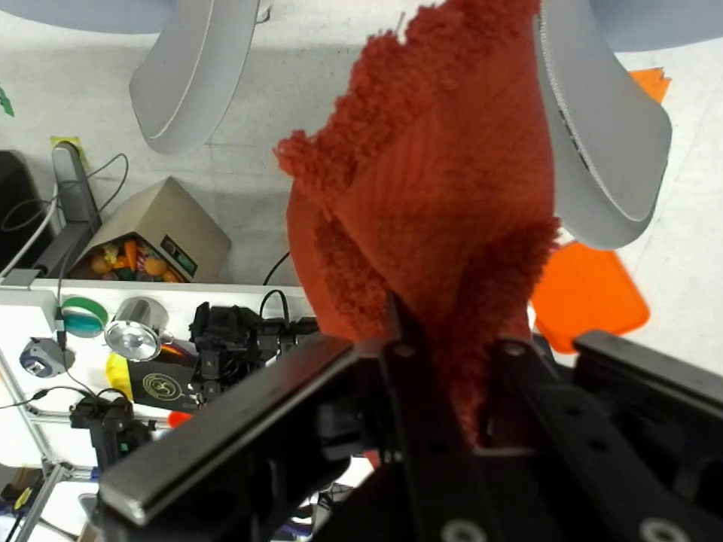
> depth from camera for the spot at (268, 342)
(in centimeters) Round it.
89
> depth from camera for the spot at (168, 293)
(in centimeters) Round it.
95
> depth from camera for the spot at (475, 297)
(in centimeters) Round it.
16
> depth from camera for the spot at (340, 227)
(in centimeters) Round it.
17
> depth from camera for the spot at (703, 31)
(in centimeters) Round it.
76
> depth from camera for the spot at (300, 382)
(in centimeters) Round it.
11
